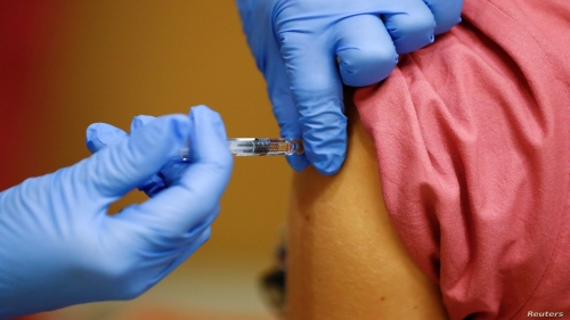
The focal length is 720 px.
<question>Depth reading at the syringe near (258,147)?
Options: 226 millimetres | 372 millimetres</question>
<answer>372 millimetres</answer>
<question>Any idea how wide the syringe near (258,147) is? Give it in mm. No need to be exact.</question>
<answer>9 millimetres</answer>
